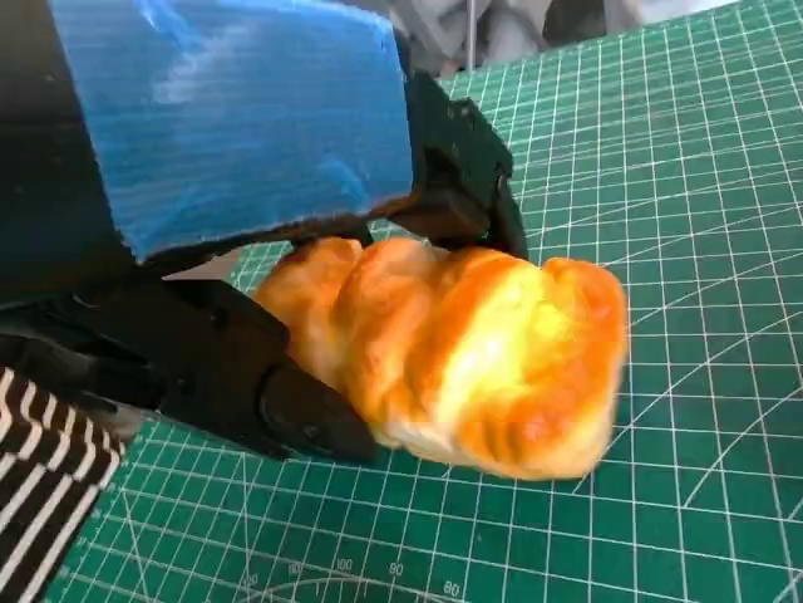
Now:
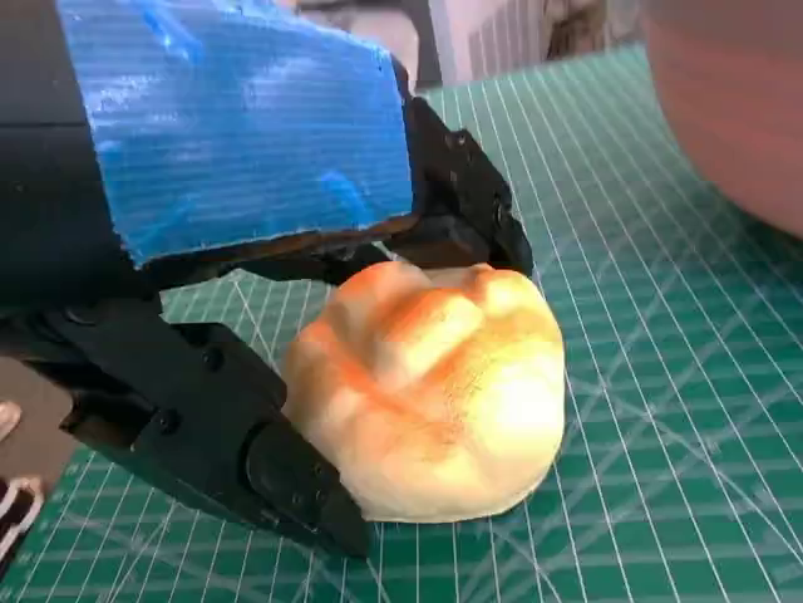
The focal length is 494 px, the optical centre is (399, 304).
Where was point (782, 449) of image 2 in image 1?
out of view
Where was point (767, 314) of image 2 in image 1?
out of view
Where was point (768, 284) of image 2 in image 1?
out of view
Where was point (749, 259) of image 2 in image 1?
out of view
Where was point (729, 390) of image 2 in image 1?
out of view
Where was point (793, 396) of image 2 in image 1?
out of view
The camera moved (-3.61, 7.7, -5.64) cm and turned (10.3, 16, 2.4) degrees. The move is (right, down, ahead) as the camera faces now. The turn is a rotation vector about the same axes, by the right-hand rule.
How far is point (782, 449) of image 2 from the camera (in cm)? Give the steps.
Same point in image 1: out of view, so can't triangulate
Depth ≈ 11.7 cm
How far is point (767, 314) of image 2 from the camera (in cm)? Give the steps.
Same point in image 1: out of view, so can't triangulate
Depth ≈ 14.6 cm
